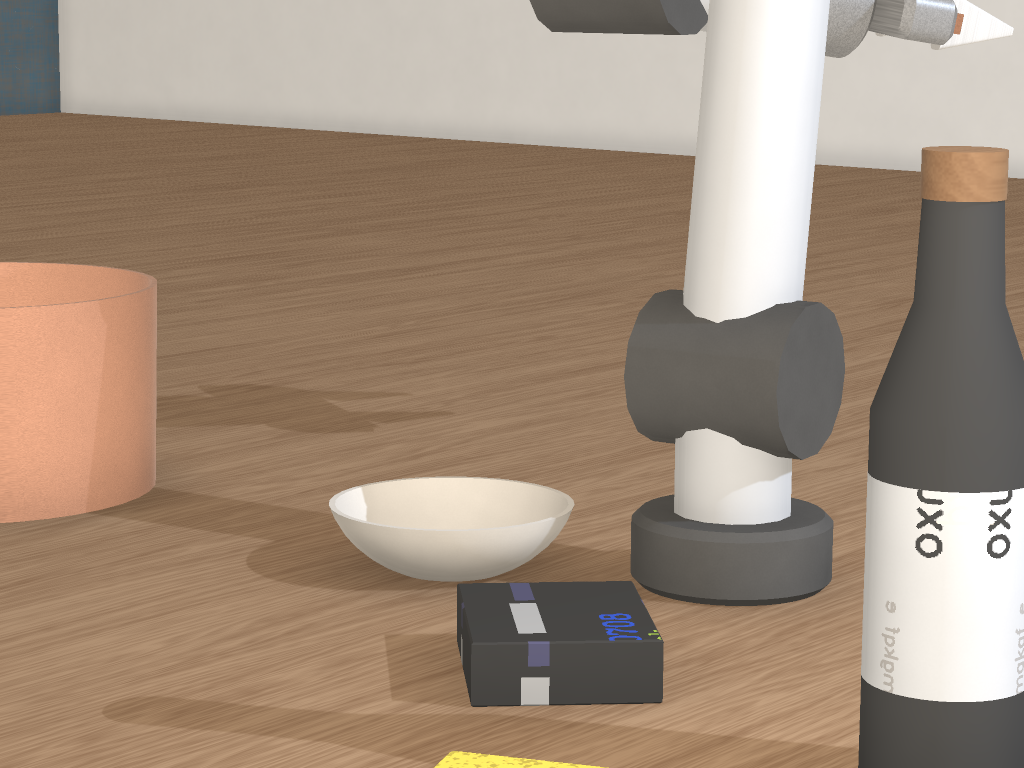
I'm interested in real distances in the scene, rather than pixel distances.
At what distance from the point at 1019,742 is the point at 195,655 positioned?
362 millimetres

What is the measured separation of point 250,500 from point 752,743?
478 millimetres

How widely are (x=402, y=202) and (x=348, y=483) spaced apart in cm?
162.2

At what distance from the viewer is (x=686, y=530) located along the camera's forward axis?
1.118 m

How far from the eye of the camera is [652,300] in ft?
3.761

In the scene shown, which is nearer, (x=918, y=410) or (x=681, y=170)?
(x=918, y=410)

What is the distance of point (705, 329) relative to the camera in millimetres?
1118

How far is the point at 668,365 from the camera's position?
1.122 metres

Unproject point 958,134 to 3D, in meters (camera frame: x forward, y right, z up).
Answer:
(3.414, 0.634, 0.354)

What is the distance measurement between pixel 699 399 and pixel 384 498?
191 mm

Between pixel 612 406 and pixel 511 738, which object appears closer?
pixel 511 738

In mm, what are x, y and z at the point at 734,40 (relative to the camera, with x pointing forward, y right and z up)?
(1114, 103, 159)

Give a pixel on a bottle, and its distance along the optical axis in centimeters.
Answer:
[948, 495], 83.0 centimeters

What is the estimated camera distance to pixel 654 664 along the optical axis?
3.171 feet

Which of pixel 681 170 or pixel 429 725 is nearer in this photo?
pixel 429 725

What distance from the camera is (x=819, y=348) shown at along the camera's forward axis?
44.35 inches

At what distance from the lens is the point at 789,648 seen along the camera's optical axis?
1.049 m

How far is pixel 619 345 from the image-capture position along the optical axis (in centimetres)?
187.5
